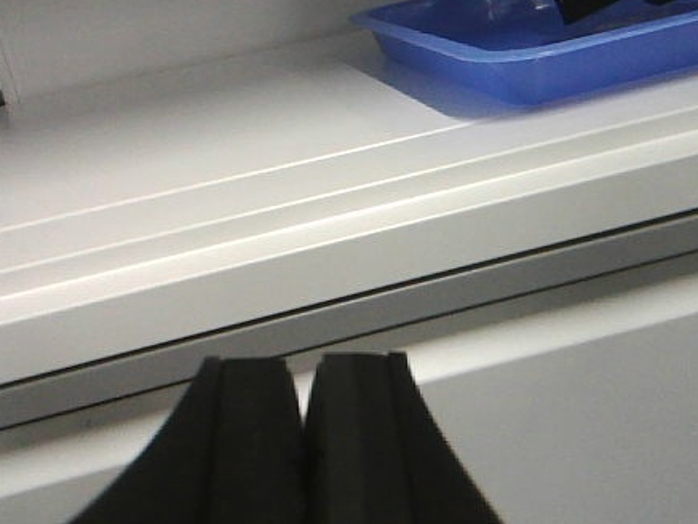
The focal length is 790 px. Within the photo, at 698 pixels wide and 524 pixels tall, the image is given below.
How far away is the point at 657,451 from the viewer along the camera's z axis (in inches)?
14.04

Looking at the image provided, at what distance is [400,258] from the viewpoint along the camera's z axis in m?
0.308

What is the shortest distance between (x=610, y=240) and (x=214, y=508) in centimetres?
27.5

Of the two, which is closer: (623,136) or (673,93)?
(623,136)

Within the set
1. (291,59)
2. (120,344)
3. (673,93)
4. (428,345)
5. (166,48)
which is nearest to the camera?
(120,344)

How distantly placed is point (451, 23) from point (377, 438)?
1.786 feet

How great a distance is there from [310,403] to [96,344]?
0.679 ft

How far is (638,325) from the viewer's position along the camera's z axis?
0.335 m

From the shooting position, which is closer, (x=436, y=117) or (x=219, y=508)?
(x=219, y=508)

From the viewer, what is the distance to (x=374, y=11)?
57.3 centimetres

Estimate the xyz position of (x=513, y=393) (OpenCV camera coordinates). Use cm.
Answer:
(6.6, 5.3, 33.0)

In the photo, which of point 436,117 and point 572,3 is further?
point 572,3

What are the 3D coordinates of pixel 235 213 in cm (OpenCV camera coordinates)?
(-4.8, -2.0, 32.8)

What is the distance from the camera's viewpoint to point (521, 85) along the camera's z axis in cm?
37.6

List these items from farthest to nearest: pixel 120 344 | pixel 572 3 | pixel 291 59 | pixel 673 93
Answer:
pixel 291 59, pixel 572 3, pixel 673 93, pixel 120 344

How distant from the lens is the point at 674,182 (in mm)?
325

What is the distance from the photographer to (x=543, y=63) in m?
0.364

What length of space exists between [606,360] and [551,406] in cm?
2.9

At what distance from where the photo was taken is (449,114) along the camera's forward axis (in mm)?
406

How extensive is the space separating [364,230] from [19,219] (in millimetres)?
172

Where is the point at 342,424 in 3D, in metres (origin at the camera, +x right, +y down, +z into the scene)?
(-0.001, 0.018, 0.092)

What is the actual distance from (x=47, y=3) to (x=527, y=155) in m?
0.480

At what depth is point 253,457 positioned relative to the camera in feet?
0.299
